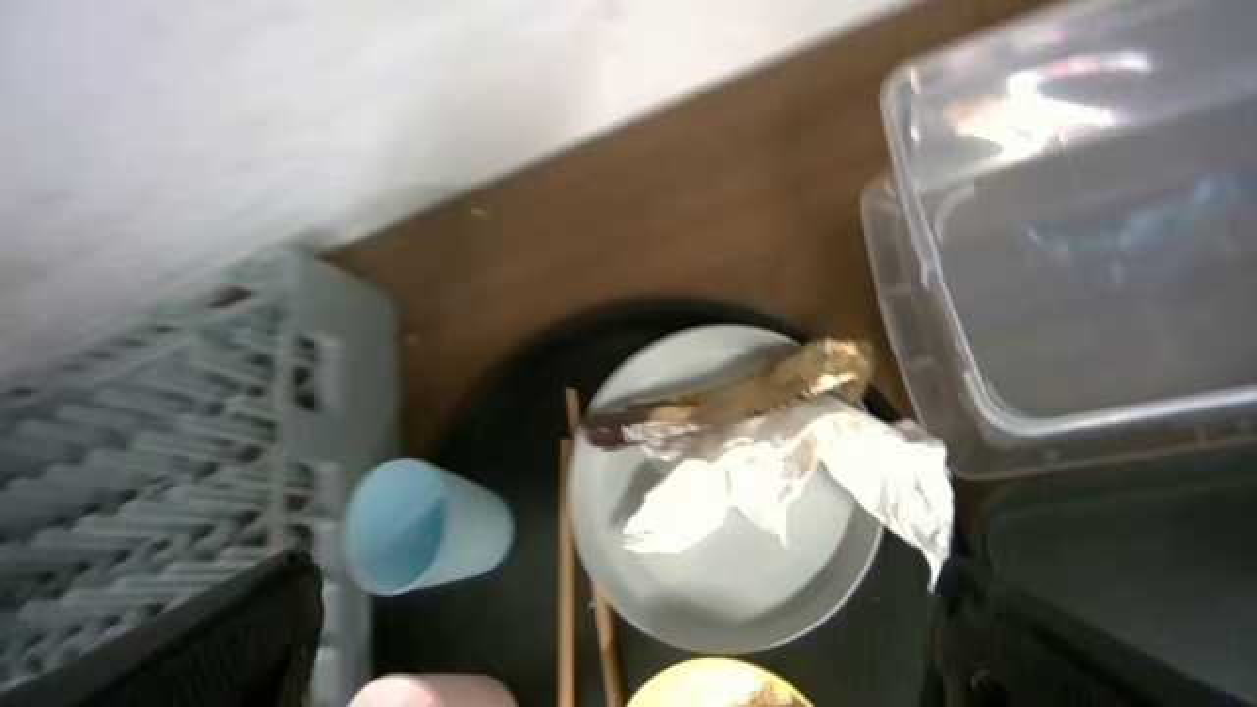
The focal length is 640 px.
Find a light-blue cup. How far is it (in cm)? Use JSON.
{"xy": [429, 507], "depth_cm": 40.7}
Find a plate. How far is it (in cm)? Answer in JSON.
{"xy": [731, 598], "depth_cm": 36.2}
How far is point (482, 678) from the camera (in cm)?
38.9
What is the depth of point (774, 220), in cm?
43.2
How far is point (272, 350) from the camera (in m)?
0.472
